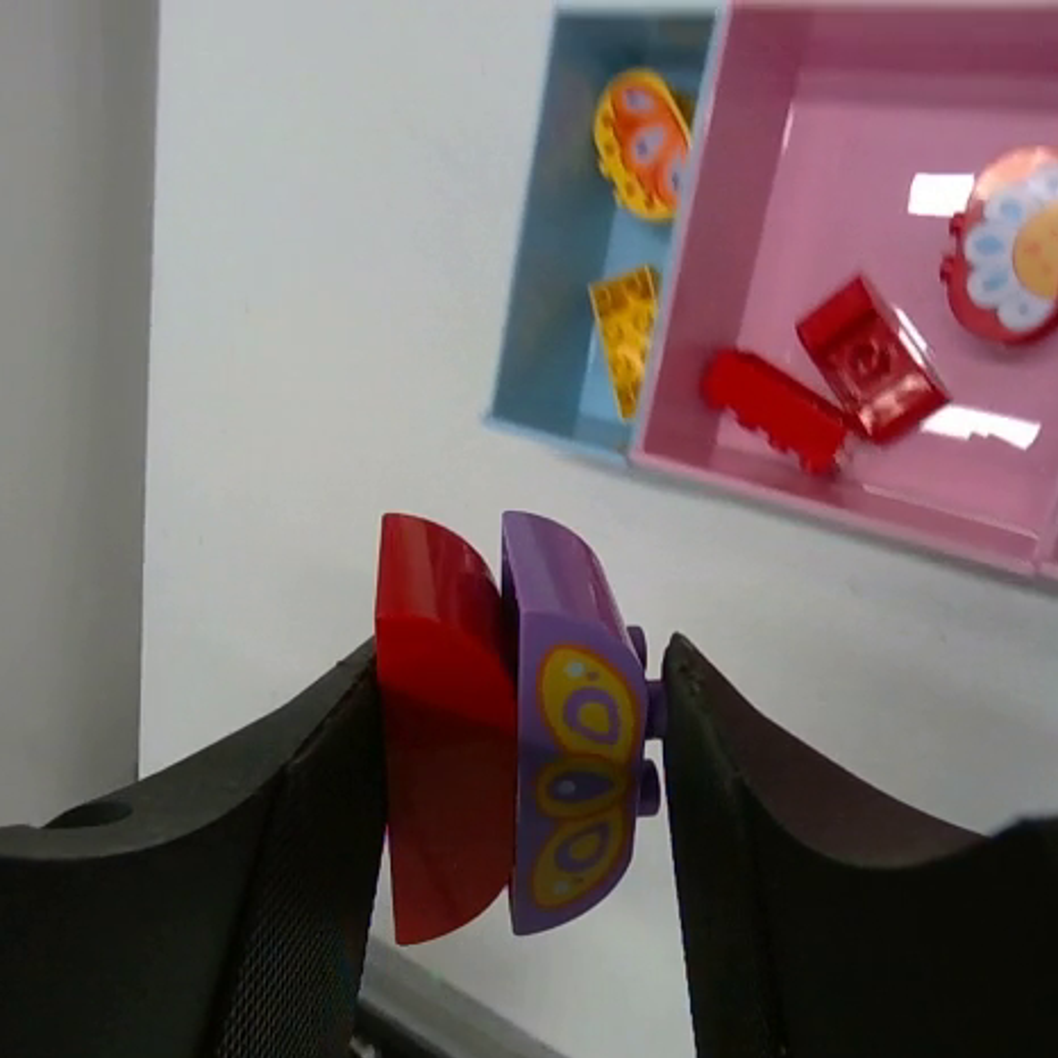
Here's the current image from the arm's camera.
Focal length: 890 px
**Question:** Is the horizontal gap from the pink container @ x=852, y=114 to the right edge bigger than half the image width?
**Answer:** No

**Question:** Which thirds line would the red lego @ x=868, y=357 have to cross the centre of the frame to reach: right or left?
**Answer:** Left

